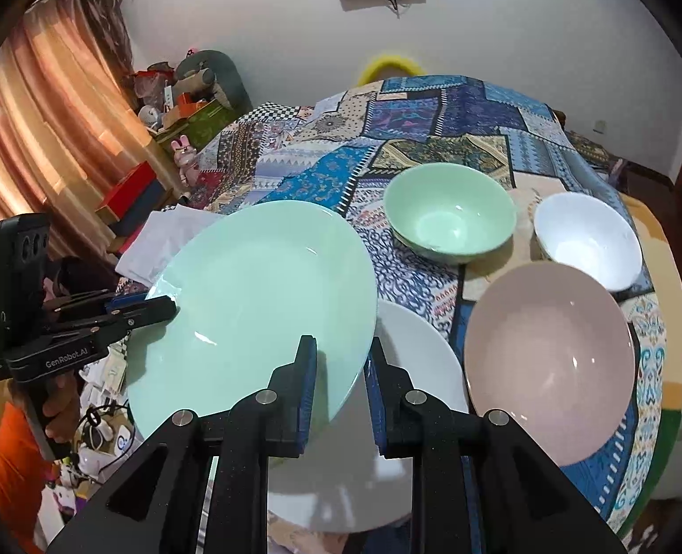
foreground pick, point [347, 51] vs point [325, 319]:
Point [325, 319]
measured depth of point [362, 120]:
64 cm
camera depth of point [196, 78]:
114 cm
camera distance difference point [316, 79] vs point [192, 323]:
110 cm
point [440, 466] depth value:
5 cm
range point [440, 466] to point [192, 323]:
18 cm
